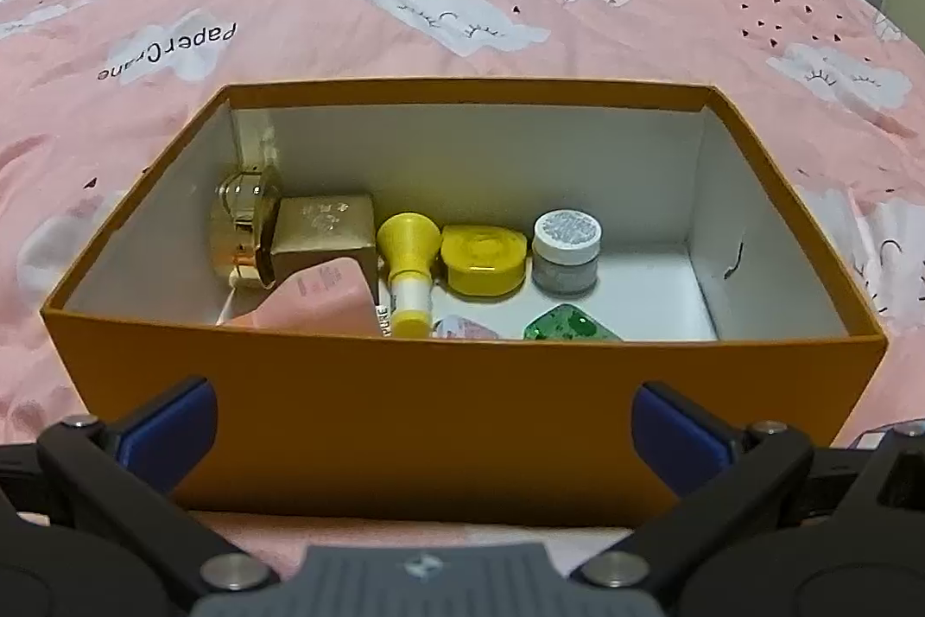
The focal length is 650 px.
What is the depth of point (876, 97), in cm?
69.2
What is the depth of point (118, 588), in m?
0.05
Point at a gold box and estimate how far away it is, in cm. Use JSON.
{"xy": [325, 232], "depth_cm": 36.2}
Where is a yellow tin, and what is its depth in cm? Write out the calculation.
Location: (483, 260)
Opposite edges: (441, 262), (527, 262)
Apparent size = 527 - 441 = 86 px
Physical size ≈ 5.0 cm
Depth = focal length * physical size / apparent size = 650 * 5.0 / 86 = 37.8 cm
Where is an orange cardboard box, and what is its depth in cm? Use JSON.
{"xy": [463, 427], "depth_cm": 20.2}
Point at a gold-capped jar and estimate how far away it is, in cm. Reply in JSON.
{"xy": [243, 228], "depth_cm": 35.6}
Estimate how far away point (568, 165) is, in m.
0.38
